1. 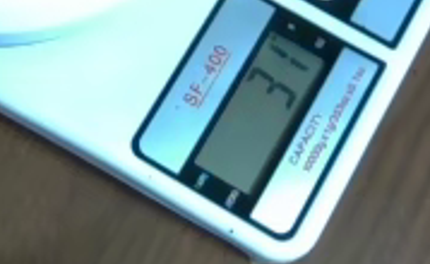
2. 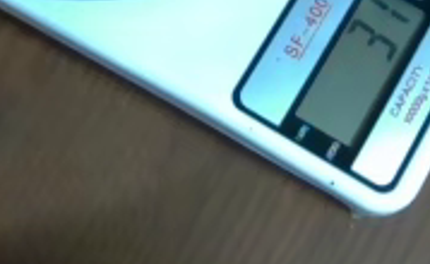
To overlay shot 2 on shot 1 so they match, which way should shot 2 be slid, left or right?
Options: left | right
left
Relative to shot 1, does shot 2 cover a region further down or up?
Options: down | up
down
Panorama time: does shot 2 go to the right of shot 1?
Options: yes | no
no
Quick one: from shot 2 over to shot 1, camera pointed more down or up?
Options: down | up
up
